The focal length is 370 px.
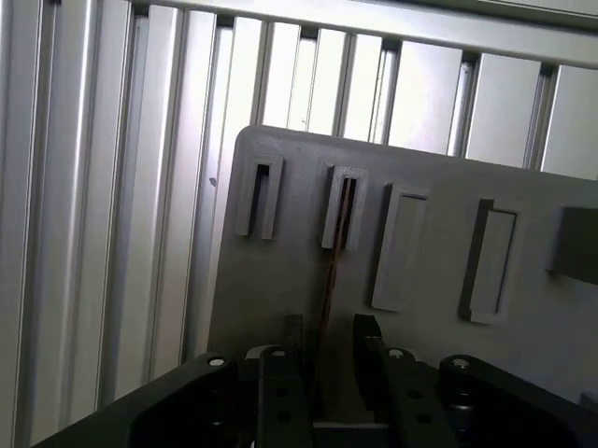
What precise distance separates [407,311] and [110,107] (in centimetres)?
17.2

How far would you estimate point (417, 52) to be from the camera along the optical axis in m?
0.175

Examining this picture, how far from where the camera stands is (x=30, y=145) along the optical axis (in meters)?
0.174

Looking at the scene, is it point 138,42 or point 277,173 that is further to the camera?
point 138,42

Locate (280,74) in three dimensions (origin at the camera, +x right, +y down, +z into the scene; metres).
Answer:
(-0.009, -0.073, 0.174)

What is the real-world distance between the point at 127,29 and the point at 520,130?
0.637 ft

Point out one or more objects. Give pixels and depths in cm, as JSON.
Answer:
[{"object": "plate", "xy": [440, 308], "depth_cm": 17.8}, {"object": "desk", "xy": [93, 204], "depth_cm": 17.8}]

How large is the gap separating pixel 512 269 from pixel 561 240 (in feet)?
0.098

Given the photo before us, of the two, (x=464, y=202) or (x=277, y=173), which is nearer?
(x=277, y=173)

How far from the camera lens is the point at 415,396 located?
0.088 metres

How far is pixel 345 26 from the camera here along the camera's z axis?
0.173 meters

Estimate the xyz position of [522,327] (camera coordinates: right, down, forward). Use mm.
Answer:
(111, 49, 181)

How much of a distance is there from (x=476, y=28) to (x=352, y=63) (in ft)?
0.203

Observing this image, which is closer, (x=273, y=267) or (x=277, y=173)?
(x=277, y=173)

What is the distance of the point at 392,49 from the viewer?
6.93 inches

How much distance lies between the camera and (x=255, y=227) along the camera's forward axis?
17.0 centimetres

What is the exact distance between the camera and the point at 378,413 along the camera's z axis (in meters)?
0.103

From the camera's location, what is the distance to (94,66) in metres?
0.172
